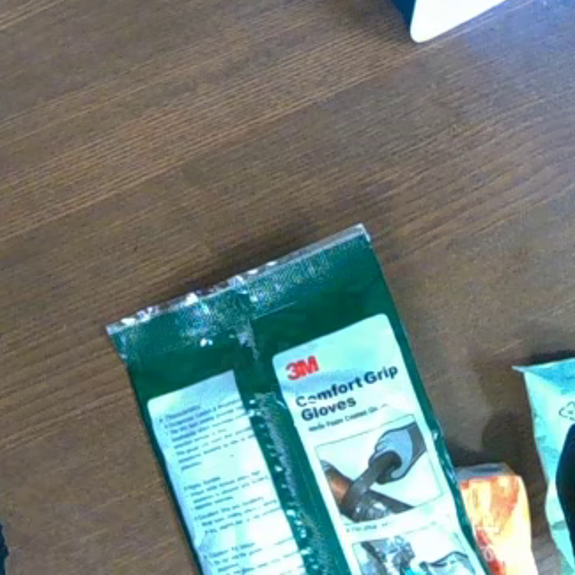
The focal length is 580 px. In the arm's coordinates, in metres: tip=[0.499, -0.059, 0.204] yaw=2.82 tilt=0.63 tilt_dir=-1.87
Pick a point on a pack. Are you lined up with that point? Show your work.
Pack: pixel (296, 434)
Where the gripper would land if lowered vertically: (283, 393)
Error right in the image ~ 0.006 m
Error up in the image ~ -0.019 m
Image right, in the arm's axes = (cos(yaw), sin(yaw)) = (cos(2.82), sin(2.82)) = (-0.949, 0.316)
Image up, in the arm's axes = (-sin(yaw), cos(yaw)) = (-0.316, -0.949)
Move = error right * image right + error up * image up = 0.006 * (-0.949, 0.316) + (-0.019) * (-0.316, -0.949) = (0.000, 0.020) m
New position = tip + move = (0.499, -0.059) + (0.000, 0.020) = (0.499, -0.039) m
Distance to move = sqrt(0.000**2 + 0.020**2) = 0.02000 m
Lined up (within 0.02 m)? 0.02000 >= 0.02, so no
